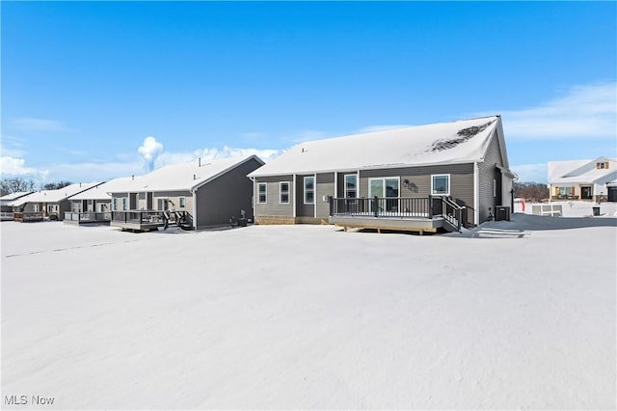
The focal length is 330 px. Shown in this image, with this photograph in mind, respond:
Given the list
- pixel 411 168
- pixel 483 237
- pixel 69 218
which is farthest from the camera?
pixel 69 218

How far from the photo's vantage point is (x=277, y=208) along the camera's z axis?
20.3 metres

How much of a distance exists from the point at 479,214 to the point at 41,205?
156 ft

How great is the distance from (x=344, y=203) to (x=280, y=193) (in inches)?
209

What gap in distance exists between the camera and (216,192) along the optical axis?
22781 mm

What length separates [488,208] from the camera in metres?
15.9

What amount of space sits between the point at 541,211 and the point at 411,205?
13.1m

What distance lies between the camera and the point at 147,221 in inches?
841

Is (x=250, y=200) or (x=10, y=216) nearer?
(x=250, y=200)

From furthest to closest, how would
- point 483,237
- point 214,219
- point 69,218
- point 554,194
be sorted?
point 554,194 > point 69,218 > point 214,219 > point 483,237

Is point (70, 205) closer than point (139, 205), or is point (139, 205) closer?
point (139, 205)

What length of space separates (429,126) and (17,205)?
50.7 m

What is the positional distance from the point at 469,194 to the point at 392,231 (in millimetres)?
3493

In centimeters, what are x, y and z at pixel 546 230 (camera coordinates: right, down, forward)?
(955, 99, 1342)

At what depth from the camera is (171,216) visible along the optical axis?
74.0ft

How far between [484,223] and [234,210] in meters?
15.9

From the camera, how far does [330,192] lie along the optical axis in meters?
18.2

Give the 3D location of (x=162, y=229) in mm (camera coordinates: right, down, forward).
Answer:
(-9602, 1553, 21953)

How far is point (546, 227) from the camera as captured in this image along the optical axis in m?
14.3

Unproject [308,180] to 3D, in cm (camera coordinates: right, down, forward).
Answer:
(-3, -140, 1908)

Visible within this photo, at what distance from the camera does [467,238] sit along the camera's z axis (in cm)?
1166

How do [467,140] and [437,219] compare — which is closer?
[437,219]

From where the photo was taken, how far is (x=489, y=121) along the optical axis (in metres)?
16.8
